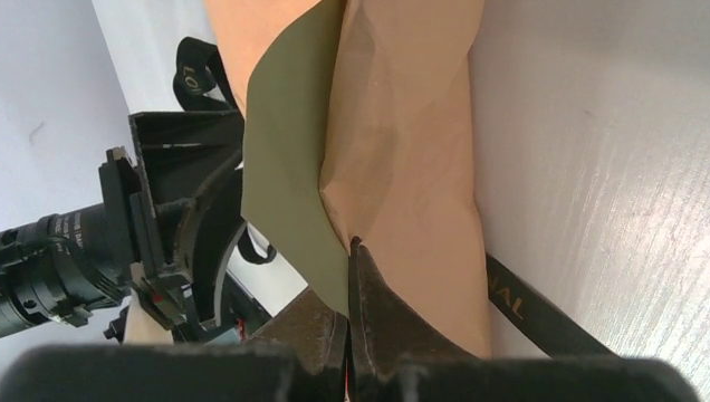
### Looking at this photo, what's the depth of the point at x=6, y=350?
77 cm

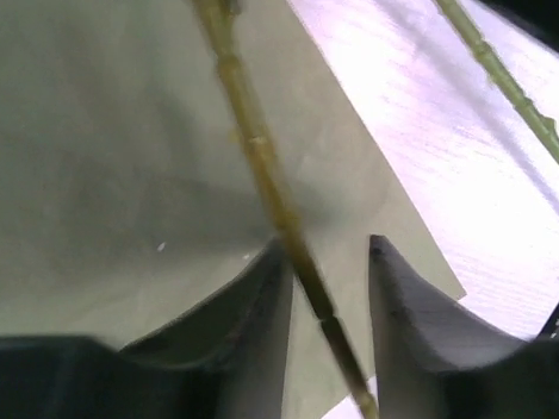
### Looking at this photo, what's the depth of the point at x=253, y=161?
14 cm

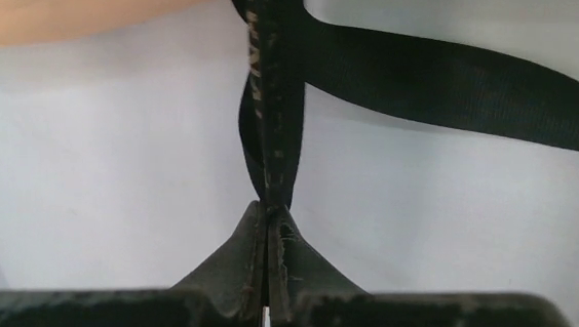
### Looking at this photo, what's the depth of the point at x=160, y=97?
21 cm

